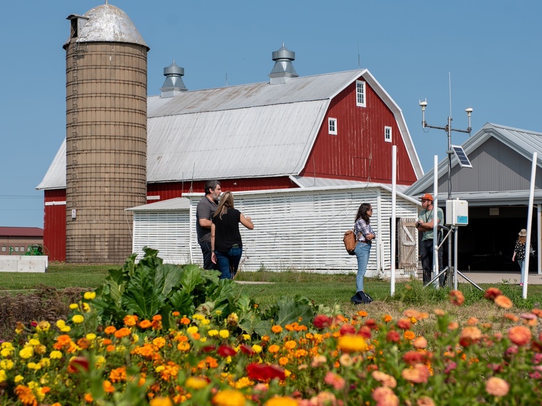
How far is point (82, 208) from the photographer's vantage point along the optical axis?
37.8 metres

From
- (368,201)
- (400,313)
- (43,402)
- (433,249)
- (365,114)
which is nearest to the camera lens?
(43,402)

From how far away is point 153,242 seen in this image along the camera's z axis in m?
33.5

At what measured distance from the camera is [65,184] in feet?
135

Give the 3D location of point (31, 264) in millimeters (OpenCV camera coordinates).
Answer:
(-7127, 1837, 26861)

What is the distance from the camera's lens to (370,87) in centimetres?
4007

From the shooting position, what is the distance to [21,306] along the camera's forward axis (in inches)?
367

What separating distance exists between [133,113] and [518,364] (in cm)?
3543

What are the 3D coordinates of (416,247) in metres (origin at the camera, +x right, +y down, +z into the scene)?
(4.34, 1.31, 26.66)

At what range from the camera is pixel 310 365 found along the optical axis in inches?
203

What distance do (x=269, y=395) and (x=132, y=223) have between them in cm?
3475

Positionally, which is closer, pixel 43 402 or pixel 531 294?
pixel 43 402

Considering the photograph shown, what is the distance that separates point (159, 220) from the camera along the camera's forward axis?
33.3 m

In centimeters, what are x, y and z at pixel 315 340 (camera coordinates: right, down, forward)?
(29, 92, 597)

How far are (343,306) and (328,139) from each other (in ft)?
86.6

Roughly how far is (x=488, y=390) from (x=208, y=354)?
2153 millimetres

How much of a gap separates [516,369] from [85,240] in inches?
1374

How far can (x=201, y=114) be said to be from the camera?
136 feet

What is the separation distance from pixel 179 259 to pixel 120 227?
5.98 meters

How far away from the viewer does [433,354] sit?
4079 millimetres

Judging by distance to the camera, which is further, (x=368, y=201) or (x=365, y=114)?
(x=365, y=114)

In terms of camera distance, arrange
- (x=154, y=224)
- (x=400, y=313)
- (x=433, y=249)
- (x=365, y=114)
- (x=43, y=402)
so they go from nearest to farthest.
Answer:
(x=43, y=402) < (x=400, y=313) < (x=433, y=249) < (x=154, y=224) < (x=365, y=114)
